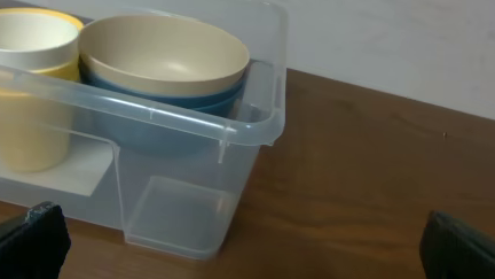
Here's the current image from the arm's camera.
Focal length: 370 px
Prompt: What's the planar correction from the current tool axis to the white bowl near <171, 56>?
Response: 78 mm left, then 56 mm down

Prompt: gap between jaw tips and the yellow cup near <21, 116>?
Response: 185 mm

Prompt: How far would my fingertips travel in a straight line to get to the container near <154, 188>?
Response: 158 mm

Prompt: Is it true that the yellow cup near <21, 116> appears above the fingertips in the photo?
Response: yes

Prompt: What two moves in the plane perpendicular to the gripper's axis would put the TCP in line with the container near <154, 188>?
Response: 56 mm left, then 80 mm down

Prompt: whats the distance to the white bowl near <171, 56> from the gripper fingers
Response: 342 mm

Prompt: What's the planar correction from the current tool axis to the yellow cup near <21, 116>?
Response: 132 mm left, then 29 mm down

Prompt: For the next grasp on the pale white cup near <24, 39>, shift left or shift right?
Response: left

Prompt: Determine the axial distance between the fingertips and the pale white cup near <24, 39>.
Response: 205 mm

